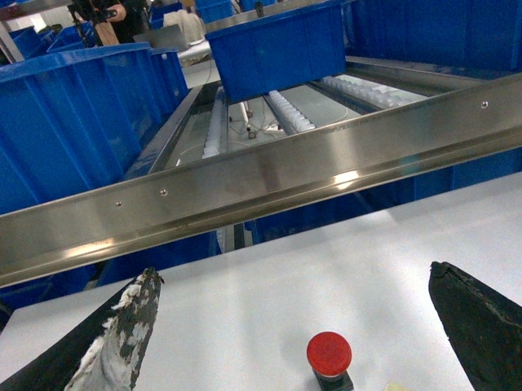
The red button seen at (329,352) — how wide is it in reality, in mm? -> ~37 millimetres
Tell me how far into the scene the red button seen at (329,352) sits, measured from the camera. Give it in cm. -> ~28.0 centimetres
